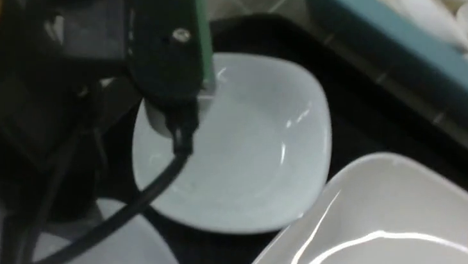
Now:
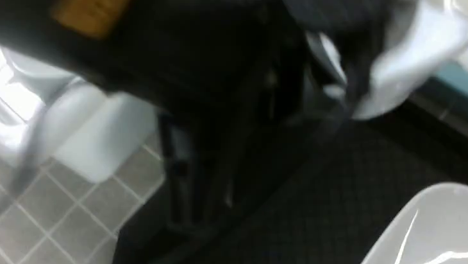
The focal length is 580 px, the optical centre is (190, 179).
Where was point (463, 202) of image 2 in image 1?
[398, 175]
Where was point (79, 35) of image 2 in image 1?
moved
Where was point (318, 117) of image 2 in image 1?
moved
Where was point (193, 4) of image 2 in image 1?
moved
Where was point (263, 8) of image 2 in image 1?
moved
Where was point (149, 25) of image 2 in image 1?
moved
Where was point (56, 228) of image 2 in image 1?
out of view
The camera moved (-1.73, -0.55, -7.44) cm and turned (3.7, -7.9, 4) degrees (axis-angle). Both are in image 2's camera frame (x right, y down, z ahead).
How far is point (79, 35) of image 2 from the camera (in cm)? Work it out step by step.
In image 1: it moved, so can't triangulate
Estimated depth ≈ 18.0 cm
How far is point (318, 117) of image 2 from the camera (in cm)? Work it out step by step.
In image 1: it moved, so can't triangulate
Estimated depth ≈ 26.5 cm
